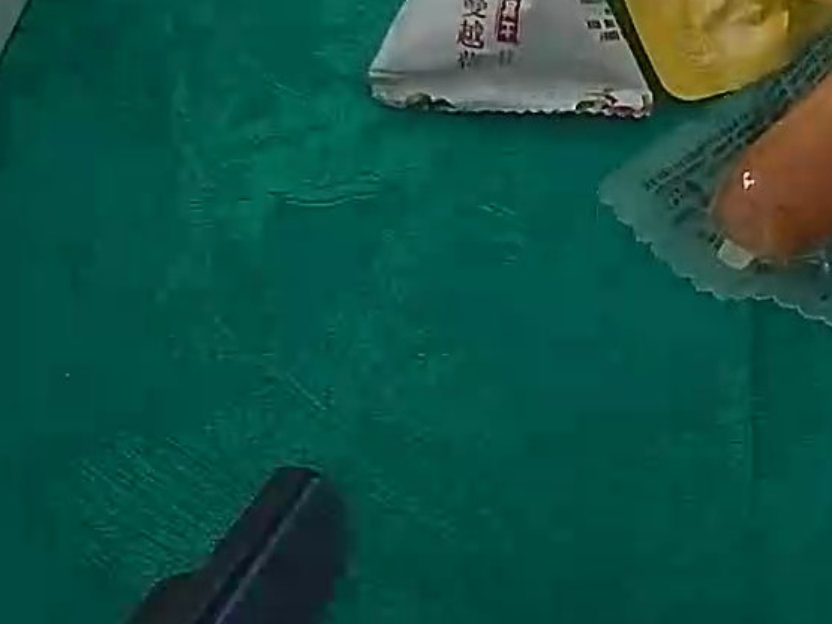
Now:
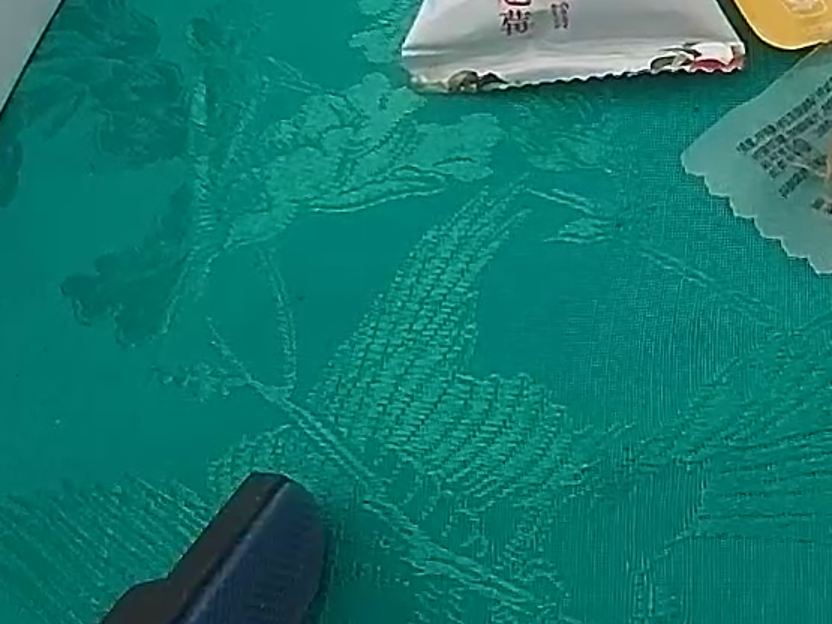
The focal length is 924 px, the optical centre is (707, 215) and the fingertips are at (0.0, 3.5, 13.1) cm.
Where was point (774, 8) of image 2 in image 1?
[679, 61]
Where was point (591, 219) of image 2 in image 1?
[521, 232]
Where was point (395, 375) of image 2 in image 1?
[359, 355]
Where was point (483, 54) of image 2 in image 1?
[437, 82]
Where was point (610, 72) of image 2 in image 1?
[543, 109]
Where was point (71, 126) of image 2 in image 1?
[59, 100]
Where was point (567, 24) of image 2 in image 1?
[510, 65]
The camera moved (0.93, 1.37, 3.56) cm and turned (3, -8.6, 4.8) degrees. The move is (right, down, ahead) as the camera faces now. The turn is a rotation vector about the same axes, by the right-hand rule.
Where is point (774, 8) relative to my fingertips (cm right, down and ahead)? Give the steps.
In image 1: (679, 61)
Lens distortion: small
Corrected for the turn = (679, 61) rotated by (-3, 8.6, -4.8) degrees = (807, 107)
Shift in y = 107 - 8 = 99 px
Pixels from centre = 107 - 215 = -108 px
Depth = (focal length * move down - pixels from centre * move ahead) / shift = (924 * 1.37 - (-108) * 3.56) / 99 = (1265.88 - (-384.48)) / 99 = 1650.36 / 99 = 16.7 cm
Right of the camera = (x - centre x) * depth / focal length = (774 - 707) * 16.7 / 924 = 1.2 cm
Down from the camera = (y - centre y) * depth / focal length = (8 - 215) * 16.7 / 924 = -3.7 cm
From the fingertips = (right, down, depth) - fingertips = (1.2, -3.7, 16.7) - (0.0, 3.5, 13.1) = (1.2, -7.2, 3.6) cm
Between the fingers? no
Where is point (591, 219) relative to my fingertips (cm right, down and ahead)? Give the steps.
In image 1: (521, 232)
Lens distortion: small
Corrected for the turn = (521, 232) rotated by (-3, 8.6, -4.8) degrees = (666, 289)
Shift in x = 666 - 591 = 75 px
Pixels from centre = 666 - 707 = -41 px
Depth = (focal length * move right - pixels from centre * move ahead) / shift = (924 * 0.93 - (-41) * 3.56) / 75 = (859.32 - (-145.96)) / 75 = 1005.28 / 75 = 13.4 cm
Right of the camera = (x - centre x) * depth / focal length = (591 - 707) * 13.4 / 924 = -1.7 cm
Down from the camera = (y - centre y) * depth / focal length = (219 - 215) * 13.4 / 924 = 0.1 cm
From the fingertips = (right, down, depth) - fingertips = (-1.7, 0.1, 13.4) - (0.0, 3.5, 13.1) = (-1.7, -3.4, 0.3) cm
Between the fingers? no
